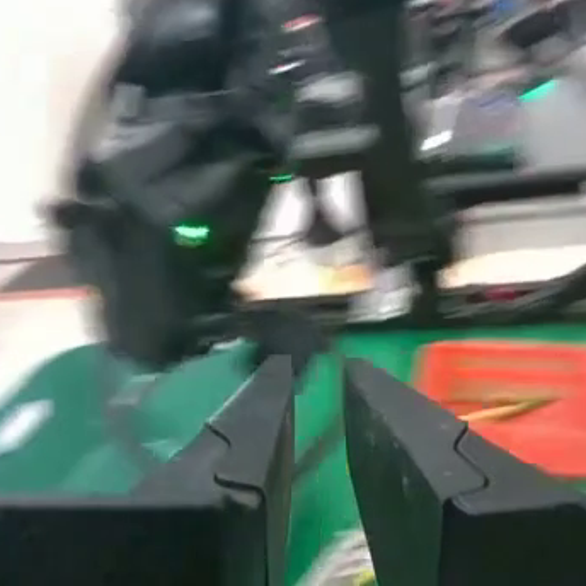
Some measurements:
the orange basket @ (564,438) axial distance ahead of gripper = 26.1 centimeters.
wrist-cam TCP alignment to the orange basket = Right by 21.7 centimeters, down by 20.0 centimeters.
